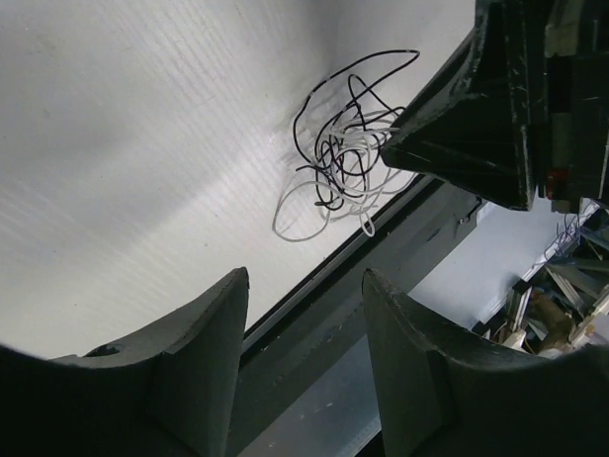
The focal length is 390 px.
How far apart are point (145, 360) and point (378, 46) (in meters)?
0.221

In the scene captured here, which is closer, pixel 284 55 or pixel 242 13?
pixel 242 13

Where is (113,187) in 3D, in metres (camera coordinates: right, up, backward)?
(-0.089, 0.019, -0.180)

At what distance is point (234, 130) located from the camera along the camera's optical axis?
0.664 ft

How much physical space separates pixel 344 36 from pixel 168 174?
4.72 inches

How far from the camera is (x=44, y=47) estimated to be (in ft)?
0.452

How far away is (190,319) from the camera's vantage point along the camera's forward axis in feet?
0.306

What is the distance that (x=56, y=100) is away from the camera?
14.9 cm

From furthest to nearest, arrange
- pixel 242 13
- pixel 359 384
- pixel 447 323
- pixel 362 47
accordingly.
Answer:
pixel 359 384, pixel 362 47, pixel 242 13, pixel 447 323

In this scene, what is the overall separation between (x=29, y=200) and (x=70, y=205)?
16 mm

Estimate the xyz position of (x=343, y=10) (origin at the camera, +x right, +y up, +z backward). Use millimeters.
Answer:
(20, 114, -202)

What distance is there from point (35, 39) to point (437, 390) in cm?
16.5

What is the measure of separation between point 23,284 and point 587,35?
23.0 cm

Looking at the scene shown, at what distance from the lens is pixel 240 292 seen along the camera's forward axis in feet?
0.436

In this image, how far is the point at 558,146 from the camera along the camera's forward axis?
5.51 inches

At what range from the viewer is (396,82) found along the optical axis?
0.837ft

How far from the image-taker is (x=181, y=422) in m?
0.074

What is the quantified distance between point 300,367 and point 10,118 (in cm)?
32.2

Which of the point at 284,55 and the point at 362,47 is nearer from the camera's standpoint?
the point at 284,55

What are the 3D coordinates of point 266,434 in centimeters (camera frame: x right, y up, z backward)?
(-4.3, -23.3, -43.5)

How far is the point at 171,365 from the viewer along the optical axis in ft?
0.226

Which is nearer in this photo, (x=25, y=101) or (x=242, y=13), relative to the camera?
(x=25, y=101)

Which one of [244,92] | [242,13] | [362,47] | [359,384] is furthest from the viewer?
[359,384]
